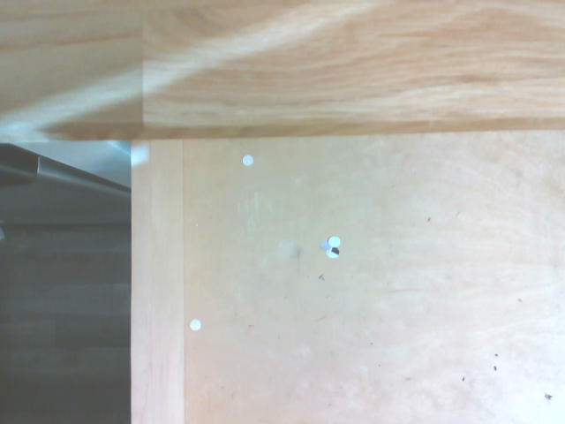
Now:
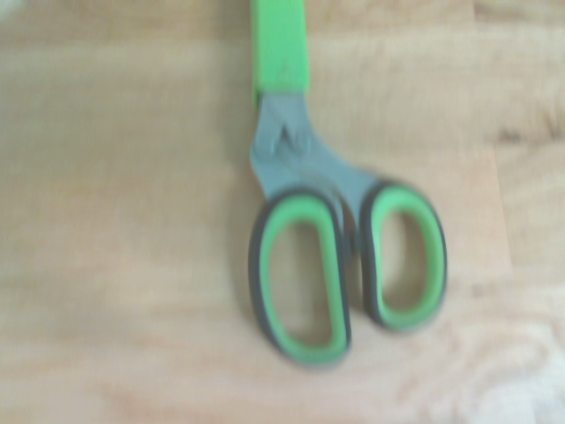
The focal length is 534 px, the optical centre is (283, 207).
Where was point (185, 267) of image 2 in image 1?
out of view
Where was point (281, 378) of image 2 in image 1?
out of view
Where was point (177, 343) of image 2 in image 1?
out of view
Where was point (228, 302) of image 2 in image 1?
out of view
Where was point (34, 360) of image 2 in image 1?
out of view
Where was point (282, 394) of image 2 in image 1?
out of view
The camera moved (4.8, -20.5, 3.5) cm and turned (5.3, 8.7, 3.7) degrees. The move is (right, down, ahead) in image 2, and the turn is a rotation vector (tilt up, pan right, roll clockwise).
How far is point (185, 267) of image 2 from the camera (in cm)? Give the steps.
Match in image 1: out of view, so can't triangulate
Estimated depth ≈ 20.4 cm
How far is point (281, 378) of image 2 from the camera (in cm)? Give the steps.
Match in image 1: out of view, so can't triangulate
Estimated depth ≈ 20.2 cm
